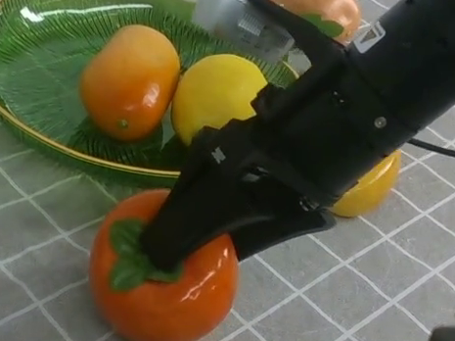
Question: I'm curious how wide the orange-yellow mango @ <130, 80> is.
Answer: To fit around the orange-yellow mango @ <130, 80>, the fingers should spread 6.4 centimetres.

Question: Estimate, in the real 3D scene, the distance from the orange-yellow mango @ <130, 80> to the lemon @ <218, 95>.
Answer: The distance from the orange-yellow mango @ <130, 80> to the lemon @ <218, 95> is 6.3 centimetres.

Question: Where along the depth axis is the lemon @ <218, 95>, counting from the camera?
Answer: The depth of the lemon @ <218, 95> is 61.1 centimetres.

